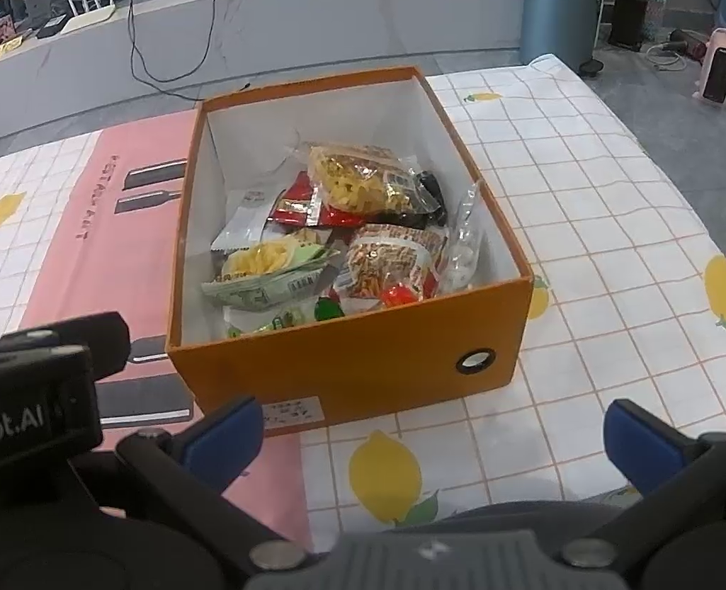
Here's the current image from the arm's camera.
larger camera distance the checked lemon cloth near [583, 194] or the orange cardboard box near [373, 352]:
the checked lemon cloth
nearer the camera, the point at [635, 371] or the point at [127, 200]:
the point at [635, 371]
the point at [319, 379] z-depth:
31 cm
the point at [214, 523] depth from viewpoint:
7 cm
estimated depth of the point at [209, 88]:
160 cm
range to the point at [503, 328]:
31 cm
